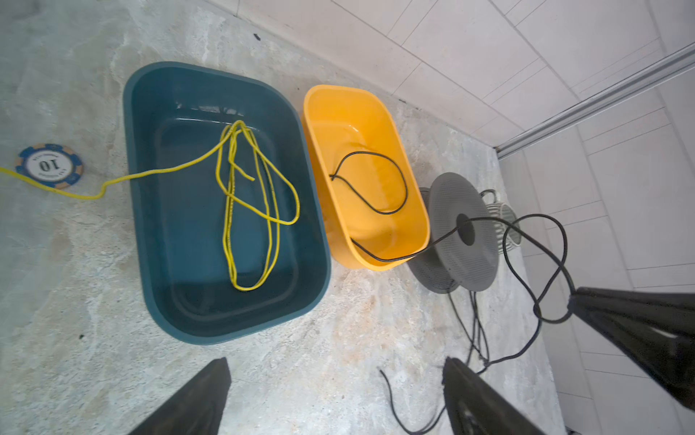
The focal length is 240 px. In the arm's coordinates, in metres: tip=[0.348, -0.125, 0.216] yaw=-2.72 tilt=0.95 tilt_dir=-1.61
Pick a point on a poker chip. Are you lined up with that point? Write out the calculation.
Poker chip: pixel (49, 165)
Spot straight below the gripper: (228, 345)
Gap right in the picture ≈ -0.168 m
Gap up in the picture ≈ 0.142 m
Picture right, in the arm's axes = (cos(yaw), sin(yaw)) = (cos(-2.72), sin(-2.72)) = (-0.912, -0.409)
Picture up, in the arm's axes = (-sin(yaw), cos(yaw)) = (0.409, -0.912)
Move = gap right · picture right + gap up · picture up = -0.168 · (-0.912, -0.409) + 0.142 · (0.409, -0.912) = (0.211, -0.061) m
New position = tip + move = (0.348, -0.125) + (0.211, -0.061) = (0.559, -0.186) m
Length of the move = √(0.211² + (-0.061)²) = 0.220 m
Lined up (within 0.02 m)? 0.220 ≥ 0.02, so no
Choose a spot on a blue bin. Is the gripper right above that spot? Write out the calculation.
Blue bin: pixel (151, 151)
Spot straight below the gripper: (228, 345)
Gap right in the picture ≈ -0.101 m
Gap up in the picture ≈ 0.175 m
Picture right, in the arm's axes = (cos(yaw), sin(yaw)) = (cos(-2.72), sin(-2.72)) = (-0.912, -0.409)
Picture up, in the arm's axes = (-sin(yaw), cos(yaw)) = (0.409, -0.912)
Move = gap right · picture right + gap up · picture up = -0.101 · (-0.912, -0.409) + 0.175 · (0.409, -0.912) = (0.164, -0.118) m
New position = tip + move = (0.348, -0.125) + (0.164, -0.118) = (0.512, -0.243) m
Length of the move = √(0.164² + (-0.118)²) = 0.202 m
Lined up (within 0.02 m)? 0.202 ≥ 0.02, so no
